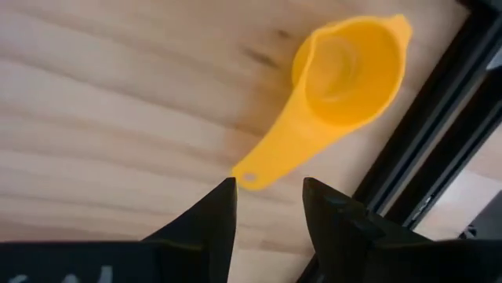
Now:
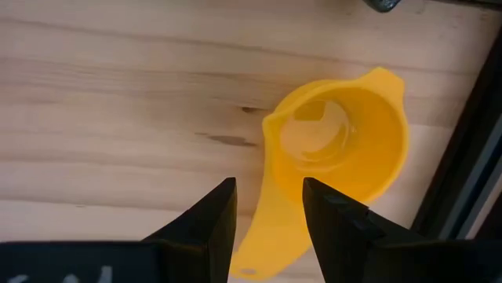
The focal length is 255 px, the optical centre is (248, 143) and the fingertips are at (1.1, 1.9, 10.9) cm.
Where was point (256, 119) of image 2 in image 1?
[287, 44]
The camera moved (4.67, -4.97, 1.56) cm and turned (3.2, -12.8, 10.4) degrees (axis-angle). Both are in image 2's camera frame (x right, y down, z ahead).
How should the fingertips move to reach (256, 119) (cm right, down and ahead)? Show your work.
Match in image 1: (287, 44)
Lens distortion: small
Without the rotation = (287, 44) rotated by (-3.2, 12.8, -10.4) degrees = (328, 44)
Shift in y = 44 - 119 = -75 px
Pixels from centre = 44 - 143 = -99 px
Depth = (focal length · move down - pixels from centre · move ahead) / shift = (255 · (-4.97) - (-99) · 1.56) / (-75) = (-1267.35 - (-154.44)) / (-75) = -1112.91 / (-75) = 14.8 cm
Right of the camera = (x - centre x) · depth / focal length = (256 - 248) · 14.8 / 255 = 0.5 cm
Down from the camera = (y - centre y) · depth / focal length = (119 - 143) · 14.8 / 255 = -1.4 cm
Offset = (right, down, depth) - fingertips = (0.5, -1.4, 14.8) - (1.1, 1.9, 10.9) = (-0.6, -3.3, 3.9) cm
Between the fingers? no
